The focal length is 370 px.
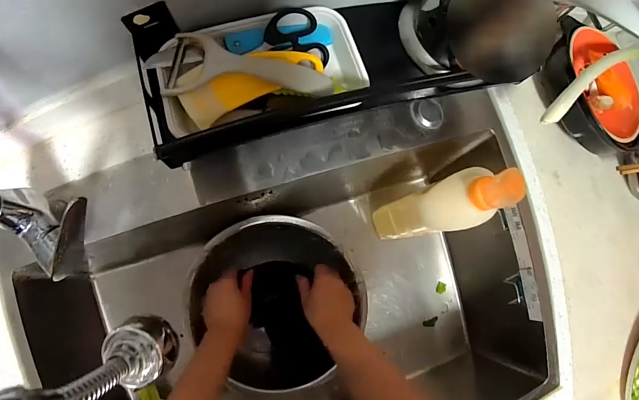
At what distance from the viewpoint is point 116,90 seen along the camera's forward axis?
334mm

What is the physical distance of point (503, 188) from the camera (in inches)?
12.55

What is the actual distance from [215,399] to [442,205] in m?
0.35

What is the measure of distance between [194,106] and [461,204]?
0.30m

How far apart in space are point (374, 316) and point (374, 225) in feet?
0.51

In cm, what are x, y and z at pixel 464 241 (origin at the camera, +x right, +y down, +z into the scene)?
(25.5, 6.6, 60.5)

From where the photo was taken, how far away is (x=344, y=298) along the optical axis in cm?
49.2

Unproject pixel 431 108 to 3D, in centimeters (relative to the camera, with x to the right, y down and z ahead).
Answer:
(14.0, -11.3, 43.2)

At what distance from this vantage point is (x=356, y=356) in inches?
15.86

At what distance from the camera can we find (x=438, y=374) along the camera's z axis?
0.62 m

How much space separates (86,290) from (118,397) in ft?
0.62

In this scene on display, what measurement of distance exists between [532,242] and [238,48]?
0.42 meters

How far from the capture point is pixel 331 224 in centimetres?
61.0

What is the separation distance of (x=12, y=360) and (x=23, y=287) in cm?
9.8

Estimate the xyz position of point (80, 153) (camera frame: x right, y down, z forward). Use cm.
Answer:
(-27.2, -6.0, 35.9)

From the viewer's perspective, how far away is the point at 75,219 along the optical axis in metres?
0.25

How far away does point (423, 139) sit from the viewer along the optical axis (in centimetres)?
42.1

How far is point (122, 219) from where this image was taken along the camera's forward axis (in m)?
0.35
